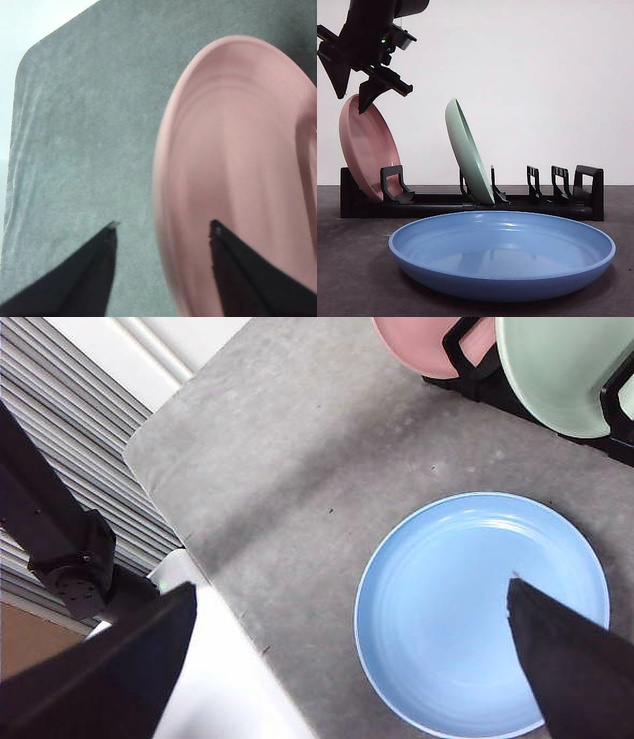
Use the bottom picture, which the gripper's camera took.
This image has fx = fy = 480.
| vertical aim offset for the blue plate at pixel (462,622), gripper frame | down by 18 centimetres |
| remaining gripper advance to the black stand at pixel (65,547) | 31 centimetres |
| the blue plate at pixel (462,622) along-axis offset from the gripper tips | 22 centimetres |
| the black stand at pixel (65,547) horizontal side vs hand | left |
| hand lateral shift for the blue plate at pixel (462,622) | right by 9 centimetres |
